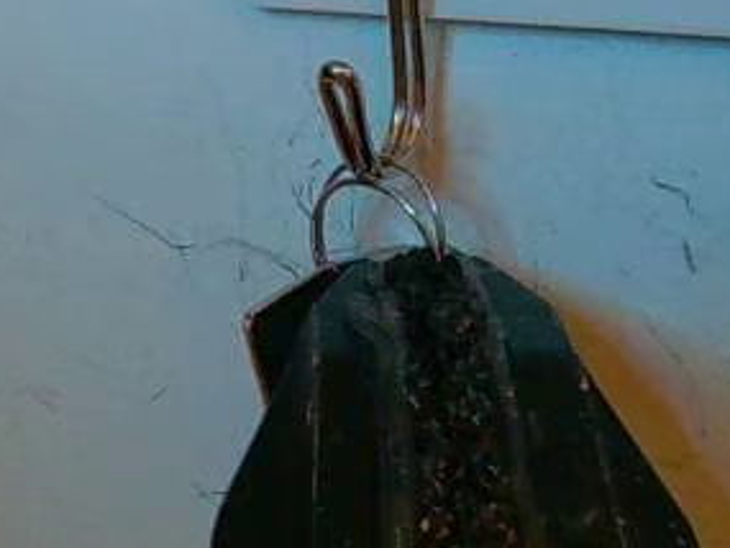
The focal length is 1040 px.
Operator: I want to know how far the spot at pixel (633, 285) is from the camera. Answer in a sentence.
Robot: The camera depth at the spot at pixel (633, 285) is 11.7 centimetres.
Operator: Depth estimate for the spot at pixel (32, 42), please. Answer in a sentence.
Robot: The distance from the camera to the spot at pixel (32, 42) is 14.9 centimetres.
Operator: depth of the spot at pixel (106, 195)
Answer in a sentence.
Robot: The spot at pixel (106, 195) is at a depth of 15.1 centimetres.
Operator: 5.9 centimetres: is the spot at pixel (580, 60) farther than that from the camera? Return a boolean.
Robot: True
Operator: How far does the spot at pixel (334, 144) lie from the point of view of this shot? Answer in a sentence.
Robot: The spot at pixel (334, 144) appears at a camera distance of 12.8 centimetres.
Operator: How far off is the spot at pixel (334, 428) from whoever took this picture? Answer in a sentence.
Robot: The spot at pixel (334, 428) appears at a camera distance of 8.0 centimetres.
